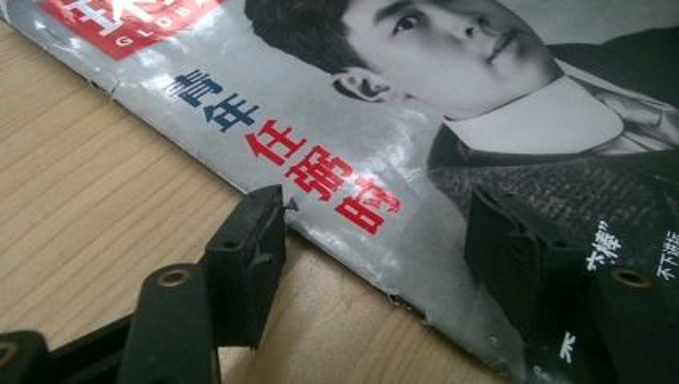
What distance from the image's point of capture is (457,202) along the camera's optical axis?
109 mm

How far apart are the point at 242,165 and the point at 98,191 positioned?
4.8cm

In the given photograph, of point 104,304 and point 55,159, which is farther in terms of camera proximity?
point 55,159

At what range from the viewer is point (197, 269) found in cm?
6.3

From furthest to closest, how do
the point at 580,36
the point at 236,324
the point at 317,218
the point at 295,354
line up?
the point at 580,36, the point at 317,218, the point at 295,354, the point at 236,324

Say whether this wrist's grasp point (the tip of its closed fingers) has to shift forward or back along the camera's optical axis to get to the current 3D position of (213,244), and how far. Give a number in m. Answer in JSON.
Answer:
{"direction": "back", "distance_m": 0.046}

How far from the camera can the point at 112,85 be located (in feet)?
0.454

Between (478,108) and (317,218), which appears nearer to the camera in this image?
(317,218)

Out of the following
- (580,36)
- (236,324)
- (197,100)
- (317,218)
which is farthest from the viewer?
(580,36)

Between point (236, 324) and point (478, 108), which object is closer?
point (236, 324)

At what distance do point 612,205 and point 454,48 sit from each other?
0.095 m

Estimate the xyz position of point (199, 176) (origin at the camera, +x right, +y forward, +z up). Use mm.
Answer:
(-50, 123, 5)

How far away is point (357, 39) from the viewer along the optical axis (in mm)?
163

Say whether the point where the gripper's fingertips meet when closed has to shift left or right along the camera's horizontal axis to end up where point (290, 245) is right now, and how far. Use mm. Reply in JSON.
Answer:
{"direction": "left", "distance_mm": 26}

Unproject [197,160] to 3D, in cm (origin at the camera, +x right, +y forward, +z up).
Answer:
(-5.2, 12.6, 1.1)

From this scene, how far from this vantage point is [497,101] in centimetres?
14.9

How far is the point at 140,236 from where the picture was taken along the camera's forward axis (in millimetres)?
109

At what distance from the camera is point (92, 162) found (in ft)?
0.398

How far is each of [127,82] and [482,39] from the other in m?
0.160

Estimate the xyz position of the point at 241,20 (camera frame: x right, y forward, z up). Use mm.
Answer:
(-47, 163, 81)

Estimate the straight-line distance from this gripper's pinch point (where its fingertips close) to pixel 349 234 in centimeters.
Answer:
0.9

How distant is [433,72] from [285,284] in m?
0.112

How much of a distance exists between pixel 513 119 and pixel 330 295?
10.0cm

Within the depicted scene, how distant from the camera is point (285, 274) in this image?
0.108m

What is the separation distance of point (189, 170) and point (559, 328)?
11.7 centimetres

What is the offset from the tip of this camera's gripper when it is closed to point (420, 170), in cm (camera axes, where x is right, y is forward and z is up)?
(2.0, 1.5, 1.5)

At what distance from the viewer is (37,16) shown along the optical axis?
0.154 m
